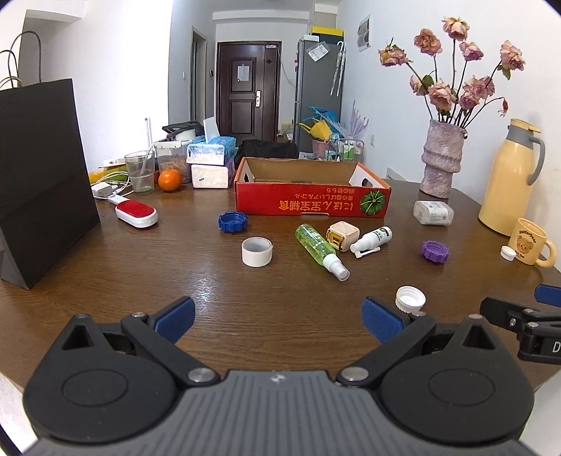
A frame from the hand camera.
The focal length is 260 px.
> Measured from the camera, is the white cap at 410,298 farther than the red cardboard box at 311,205? Reply YES or NO.
NO
> 31 inches — is the beige cube at 343,236 closer than that to the camera? Reply YES or NO.
YES
> Straight-line distance, the tape roll at 256,251 to the red cardboard box at 311,205? In inches, please.
I'd say 7.2 inches.
> Tell me which of the green spray bottle at 321,250 and the red brush at 136,212 sits nearer to the lens.
The green spray bottle, it seems.
> The orange at 170,180 vs the purple lid at 435,251: is the first one nearer the camera? Reply YES or NO.
NO
